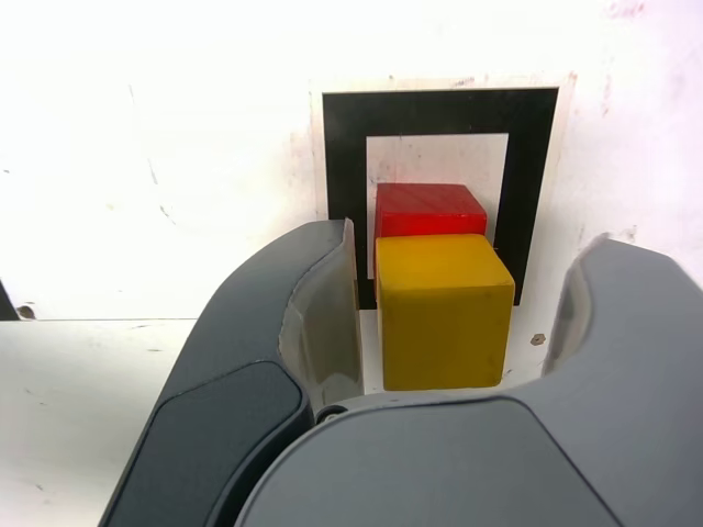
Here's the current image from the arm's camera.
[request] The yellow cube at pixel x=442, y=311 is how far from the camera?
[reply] 130 mm
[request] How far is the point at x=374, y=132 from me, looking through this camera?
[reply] 184 mm
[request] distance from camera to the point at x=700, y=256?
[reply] 210 mm
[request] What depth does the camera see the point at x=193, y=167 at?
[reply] 191 mm
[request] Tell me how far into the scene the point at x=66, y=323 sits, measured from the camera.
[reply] 229 mm
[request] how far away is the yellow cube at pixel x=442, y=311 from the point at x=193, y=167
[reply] 128 mm
